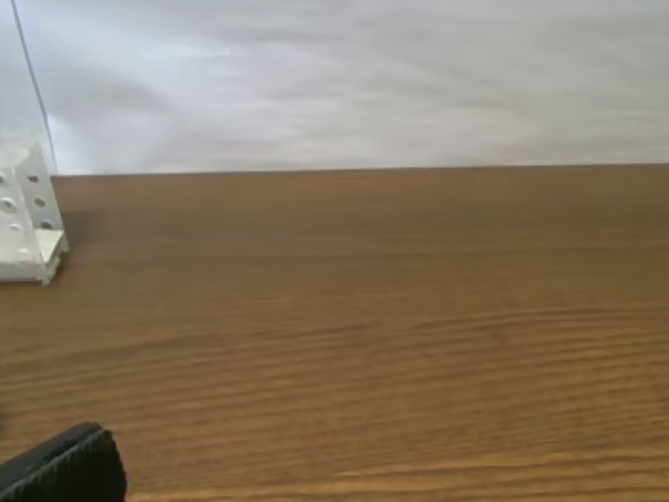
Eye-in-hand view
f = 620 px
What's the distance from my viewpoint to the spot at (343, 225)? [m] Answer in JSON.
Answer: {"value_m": 0.540}
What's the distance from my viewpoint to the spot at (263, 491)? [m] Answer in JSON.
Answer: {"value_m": 0.304}
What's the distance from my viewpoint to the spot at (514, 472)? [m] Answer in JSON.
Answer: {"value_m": 0.306}
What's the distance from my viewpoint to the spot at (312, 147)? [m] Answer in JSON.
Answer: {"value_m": 0.629}
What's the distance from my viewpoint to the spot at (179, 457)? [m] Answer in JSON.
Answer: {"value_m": 0.326}
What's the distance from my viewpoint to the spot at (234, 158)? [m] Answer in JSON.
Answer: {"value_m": 0.630}
